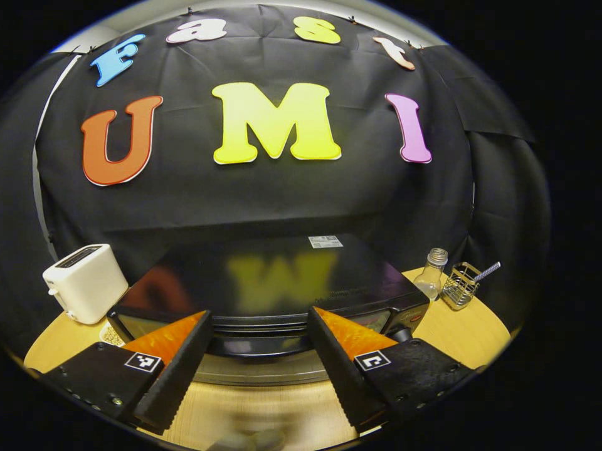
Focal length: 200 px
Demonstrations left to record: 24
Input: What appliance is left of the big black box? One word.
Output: Toaster
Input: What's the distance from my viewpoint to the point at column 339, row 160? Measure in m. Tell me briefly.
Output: Looks like 0.496 m.
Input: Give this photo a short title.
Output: Gripper facing a glossy black box
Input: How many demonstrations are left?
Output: There are 24 demonstrations left to record.
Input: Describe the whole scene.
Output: A fisheye view shows a two-fingered gripper in front of a glossy black box on a light wooden table. A white toaster stands on one side, with a clear bottle and a wire rack on the other. Colorful letters hang on a black curtain behind.
